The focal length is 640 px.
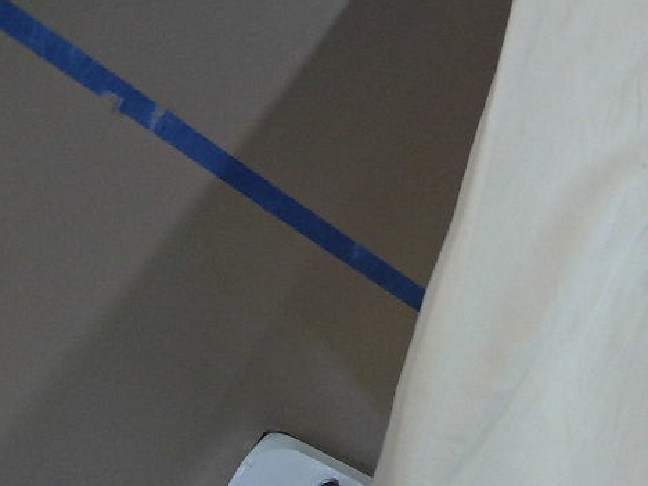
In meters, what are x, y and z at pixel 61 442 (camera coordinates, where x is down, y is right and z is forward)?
(0.080, -0.105, 0.259)

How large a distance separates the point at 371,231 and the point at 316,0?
0.097m

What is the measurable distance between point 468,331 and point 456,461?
0.141 feet

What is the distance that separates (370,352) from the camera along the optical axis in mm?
286

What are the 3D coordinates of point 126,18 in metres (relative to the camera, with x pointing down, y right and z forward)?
(-0.083, -0.073, 0.239)

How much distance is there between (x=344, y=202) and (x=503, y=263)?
76 mm

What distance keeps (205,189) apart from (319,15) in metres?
0.083

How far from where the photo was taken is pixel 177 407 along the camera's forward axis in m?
0.269

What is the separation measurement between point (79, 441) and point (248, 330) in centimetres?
8.0

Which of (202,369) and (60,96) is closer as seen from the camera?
(60,96)

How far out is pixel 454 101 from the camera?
0.277m

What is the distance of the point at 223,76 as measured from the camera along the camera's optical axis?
0.826 feet

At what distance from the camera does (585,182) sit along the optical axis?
0.245m

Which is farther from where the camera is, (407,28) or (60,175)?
(407,28)

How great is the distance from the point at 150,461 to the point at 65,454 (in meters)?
0.033

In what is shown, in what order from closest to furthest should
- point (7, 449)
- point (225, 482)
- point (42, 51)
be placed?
point (42, 51) < point (7, 449) < point (225, 482)

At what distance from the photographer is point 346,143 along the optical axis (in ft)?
0.879

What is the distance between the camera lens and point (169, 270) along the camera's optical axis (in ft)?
0.846

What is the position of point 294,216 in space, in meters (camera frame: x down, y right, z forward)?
(-0.011, -0.012, 0.266)

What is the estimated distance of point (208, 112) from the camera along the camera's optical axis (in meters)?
0.253

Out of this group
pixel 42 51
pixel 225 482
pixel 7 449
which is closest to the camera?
pixel 42 51

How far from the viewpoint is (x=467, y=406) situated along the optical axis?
216 mm

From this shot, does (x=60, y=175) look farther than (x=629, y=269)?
No
